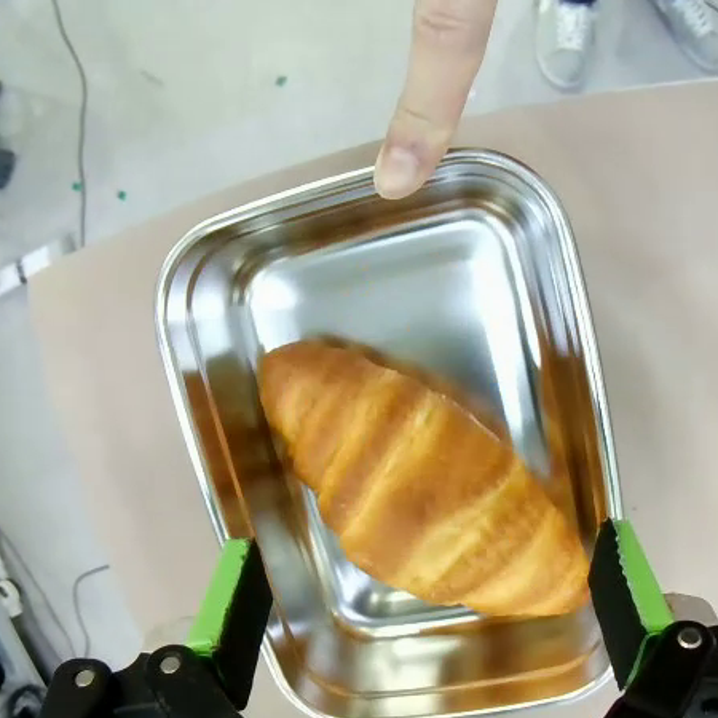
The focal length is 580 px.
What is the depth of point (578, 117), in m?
0.188
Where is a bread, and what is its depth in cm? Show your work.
Position in the image: (433, 503)
Opposite edges: (358, 563), (471, 417)
Span in the image = sqrt((471 - 358)^2 + (563 - 417)^2) = 185 px
True span ≈ 6.2 cm
Depth = focal length * true span / span in the image = 580 * 6.2 / 185 = 19.4 cm
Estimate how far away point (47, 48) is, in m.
1.104
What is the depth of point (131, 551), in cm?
25.5
